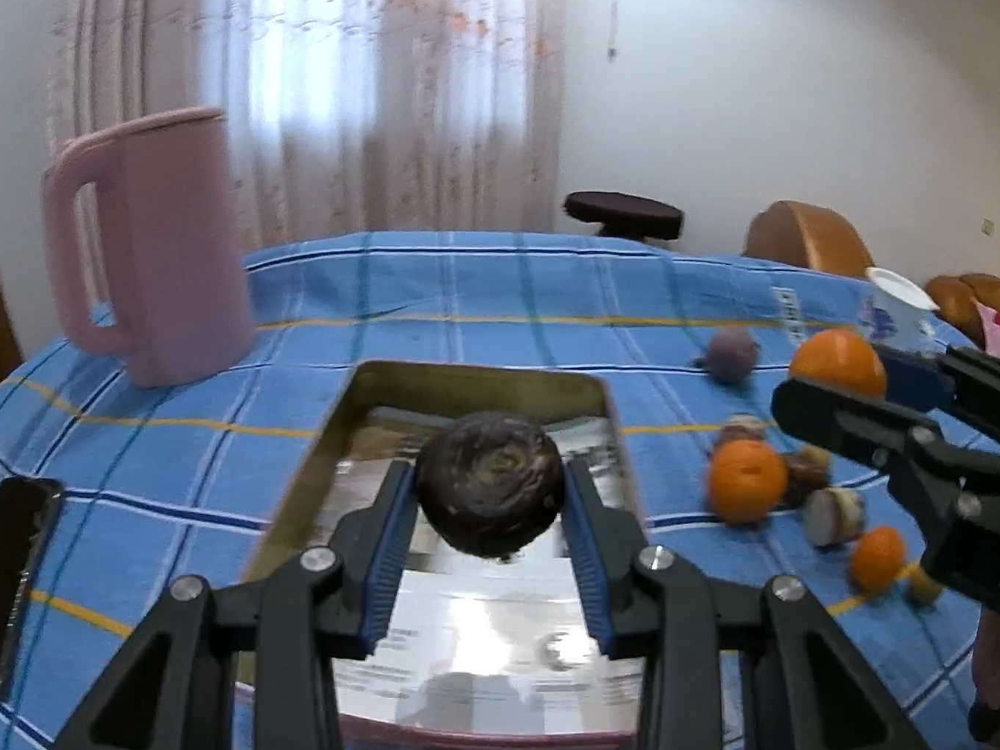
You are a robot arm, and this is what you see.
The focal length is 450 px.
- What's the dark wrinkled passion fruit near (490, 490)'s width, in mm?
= 38
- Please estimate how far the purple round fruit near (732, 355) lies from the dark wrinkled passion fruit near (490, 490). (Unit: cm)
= 29.3
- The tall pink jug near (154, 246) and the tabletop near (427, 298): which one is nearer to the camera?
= tall pink jug
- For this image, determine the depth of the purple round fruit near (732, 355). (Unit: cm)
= 32.2
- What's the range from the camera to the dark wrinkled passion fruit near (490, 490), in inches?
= 4.2
